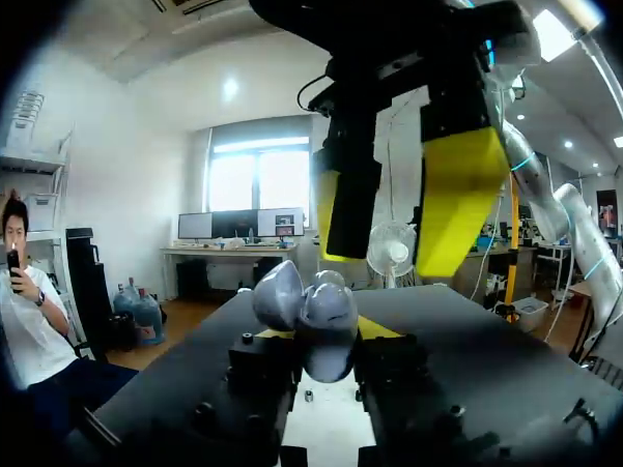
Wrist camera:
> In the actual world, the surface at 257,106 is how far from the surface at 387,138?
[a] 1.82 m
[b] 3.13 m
a
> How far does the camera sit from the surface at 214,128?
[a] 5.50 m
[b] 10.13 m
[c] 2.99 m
c
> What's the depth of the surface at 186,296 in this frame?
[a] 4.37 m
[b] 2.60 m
b
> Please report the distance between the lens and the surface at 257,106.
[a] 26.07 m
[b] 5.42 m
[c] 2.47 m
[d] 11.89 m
c
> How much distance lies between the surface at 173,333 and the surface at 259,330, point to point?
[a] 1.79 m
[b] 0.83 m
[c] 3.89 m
a
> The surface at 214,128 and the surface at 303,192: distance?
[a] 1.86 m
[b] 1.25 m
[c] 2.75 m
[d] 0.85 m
a
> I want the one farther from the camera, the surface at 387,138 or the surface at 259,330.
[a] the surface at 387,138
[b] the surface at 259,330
a
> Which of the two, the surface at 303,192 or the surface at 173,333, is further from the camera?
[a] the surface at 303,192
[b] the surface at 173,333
a
